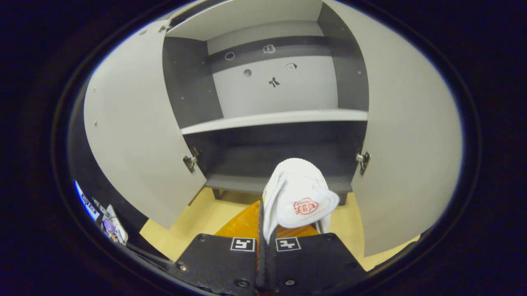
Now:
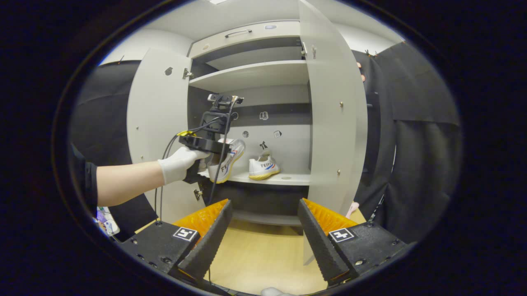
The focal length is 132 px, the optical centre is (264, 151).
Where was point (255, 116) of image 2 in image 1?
[258, 51]
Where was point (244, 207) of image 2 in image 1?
[263, 169]
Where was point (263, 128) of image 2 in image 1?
[271, 62]
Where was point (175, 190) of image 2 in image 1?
[155, 164]
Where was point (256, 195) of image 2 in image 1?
[274, 152]
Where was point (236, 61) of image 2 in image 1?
out of view
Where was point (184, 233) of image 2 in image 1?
on the gripper
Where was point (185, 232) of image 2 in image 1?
on the gripper
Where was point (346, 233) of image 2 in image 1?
on the gripper
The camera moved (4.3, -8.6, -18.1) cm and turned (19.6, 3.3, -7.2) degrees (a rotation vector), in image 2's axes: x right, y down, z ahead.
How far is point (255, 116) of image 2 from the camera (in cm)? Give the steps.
Match in image 1: (258, 51)
Lens distortion: too large to triangulate
Estimated depth ≈ 67.4 cm
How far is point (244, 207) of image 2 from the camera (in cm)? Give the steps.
Match in image 1: (263, 169)
Lens distortion: too large to triangulate
Estimated depth ≈ 54.1 cm
